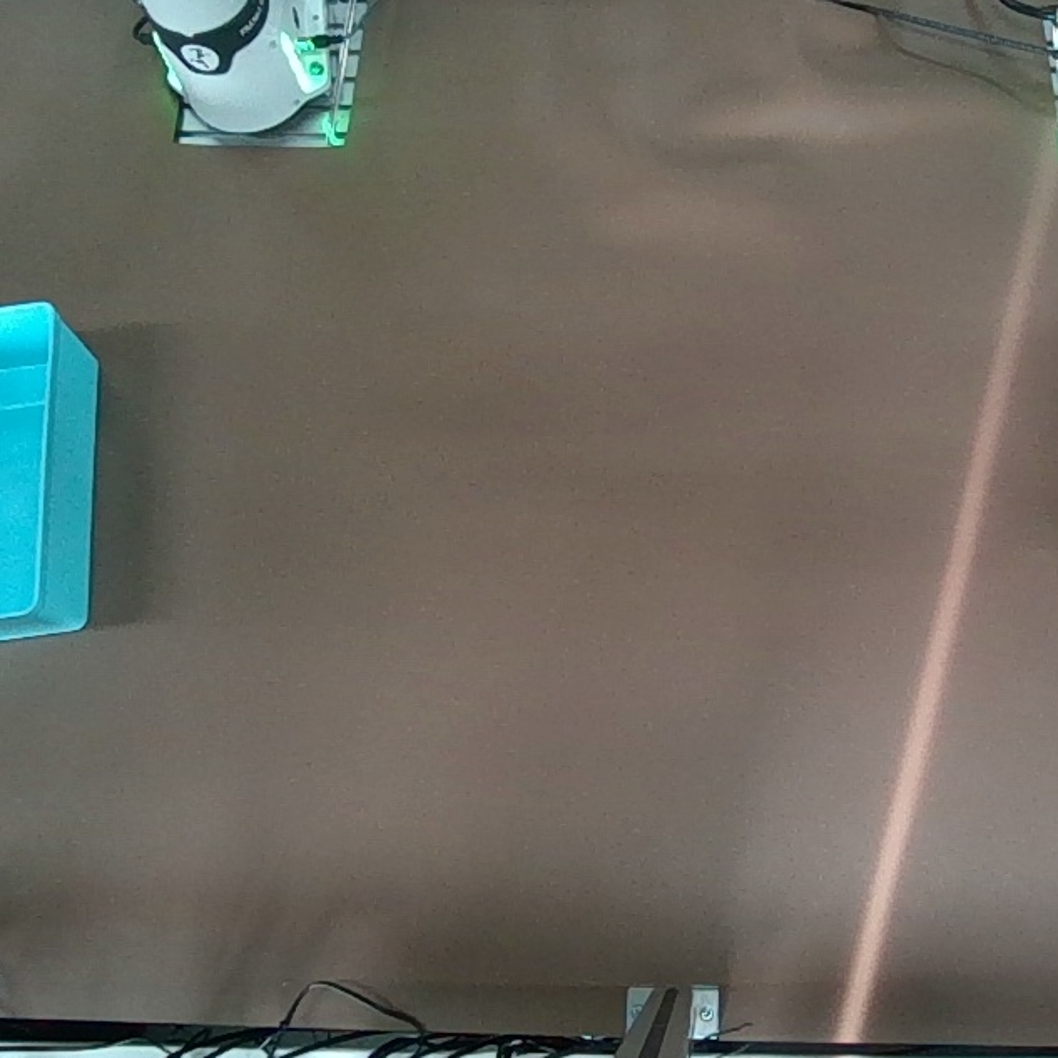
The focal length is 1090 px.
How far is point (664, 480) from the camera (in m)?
1.12
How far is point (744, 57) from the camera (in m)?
1.26
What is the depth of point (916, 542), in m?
1.10
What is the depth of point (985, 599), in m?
1.08
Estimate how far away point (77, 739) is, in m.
1.03
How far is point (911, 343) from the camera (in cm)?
116.9
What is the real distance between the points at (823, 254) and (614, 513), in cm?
37.5
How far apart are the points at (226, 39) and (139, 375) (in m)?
0.36
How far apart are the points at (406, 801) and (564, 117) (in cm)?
77.0
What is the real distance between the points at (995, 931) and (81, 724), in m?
0.88
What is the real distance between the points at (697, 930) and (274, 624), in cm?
50.1
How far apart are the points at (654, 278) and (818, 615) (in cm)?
41.2
